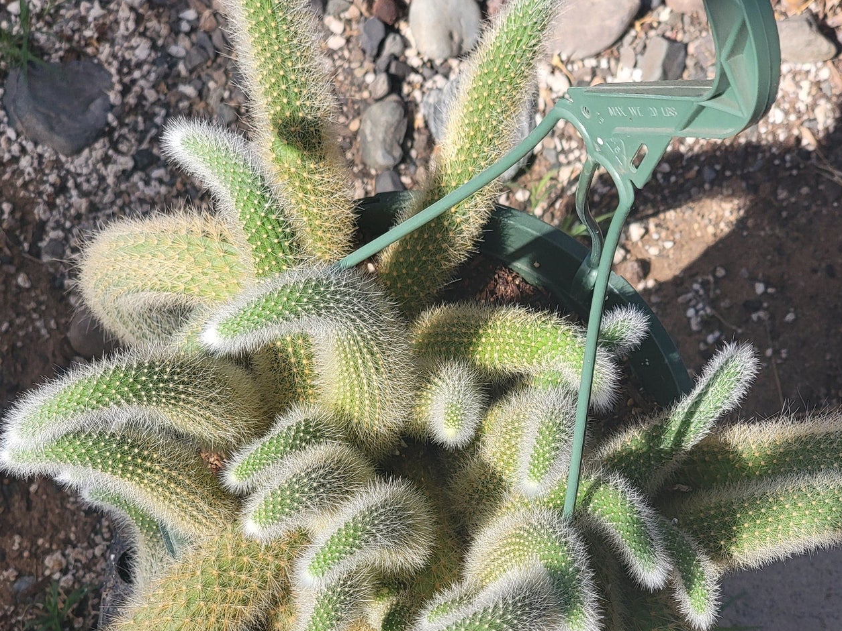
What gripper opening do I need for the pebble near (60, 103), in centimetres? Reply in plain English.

The true width of the pebble near (60, 103) is 7.0 centimetres.

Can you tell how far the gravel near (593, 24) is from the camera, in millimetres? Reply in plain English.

The camera sees the gravel near (593, 24) at a depth of 956 millimetres.

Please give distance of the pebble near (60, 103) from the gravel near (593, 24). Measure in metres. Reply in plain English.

The distance from the pebble near (60, 103) to the gravel near (593, 24) is 0.426 metres.

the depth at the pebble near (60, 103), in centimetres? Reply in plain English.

The pebble near (60, 103) lies at roughly 93.7 centimetres from the camera.

